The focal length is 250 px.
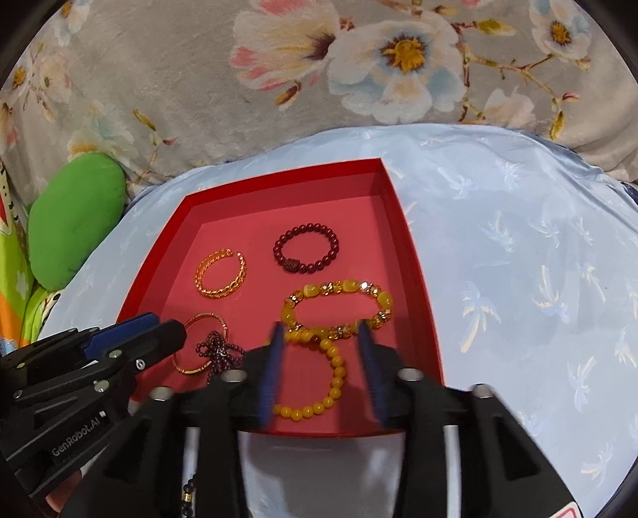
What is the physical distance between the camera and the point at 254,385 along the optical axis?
0.247 feet

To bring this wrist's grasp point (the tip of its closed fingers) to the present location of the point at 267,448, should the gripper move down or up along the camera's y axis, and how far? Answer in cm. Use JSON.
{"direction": "down", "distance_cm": 7.9}

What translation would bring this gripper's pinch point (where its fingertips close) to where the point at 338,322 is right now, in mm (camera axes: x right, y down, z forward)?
(12, 3, 48)

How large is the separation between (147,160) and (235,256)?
413 mm

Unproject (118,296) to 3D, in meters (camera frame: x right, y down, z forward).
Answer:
(-0.267, 0.037, 0.244)

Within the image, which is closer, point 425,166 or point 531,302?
point 531,302

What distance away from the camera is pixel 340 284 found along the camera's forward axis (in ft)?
0.639

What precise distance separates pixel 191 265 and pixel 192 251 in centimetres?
2.6

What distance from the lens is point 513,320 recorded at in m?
0.144

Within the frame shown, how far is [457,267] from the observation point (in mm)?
186

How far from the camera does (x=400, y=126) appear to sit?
33.3cm

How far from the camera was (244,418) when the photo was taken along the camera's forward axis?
2.47 inches

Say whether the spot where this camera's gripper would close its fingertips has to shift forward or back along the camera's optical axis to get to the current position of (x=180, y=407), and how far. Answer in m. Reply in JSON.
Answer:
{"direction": "back", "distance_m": 0.066}

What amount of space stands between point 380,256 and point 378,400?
0.151 meters

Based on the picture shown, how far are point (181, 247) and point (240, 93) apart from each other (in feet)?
0.886

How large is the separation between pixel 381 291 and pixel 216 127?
1.341 ft

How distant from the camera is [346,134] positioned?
336mm

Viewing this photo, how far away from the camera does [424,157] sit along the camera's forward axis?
26.2 centimetres

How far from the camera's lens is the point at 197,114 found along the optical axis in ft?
1.118

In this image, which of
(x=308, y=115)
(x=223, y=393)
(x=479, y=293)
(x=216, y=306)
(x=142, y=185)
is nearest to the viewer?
(x=223, y=393)

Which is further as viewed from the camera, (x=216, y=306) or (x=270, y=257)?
(x=270, y=257)

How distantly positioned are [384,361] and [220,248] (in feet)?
0.748

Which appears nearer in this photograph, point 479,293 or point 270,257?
point 479,293

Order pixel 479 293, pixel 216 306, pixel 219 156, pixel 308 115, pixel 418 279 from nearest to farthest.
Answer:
pixel 418 279 < pixel 479 293 < pixel 216 306 < pixel 308 115 < pixel 219 156

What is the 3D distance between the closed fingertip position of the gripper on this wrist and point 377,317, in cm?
5.6

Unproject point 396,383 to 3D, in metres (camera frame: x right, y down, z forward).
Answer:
(0.027, 0.040, 0.076)

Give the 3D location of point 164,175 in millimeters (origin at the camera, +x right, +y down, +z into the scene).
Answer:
(-359, -214, 459)
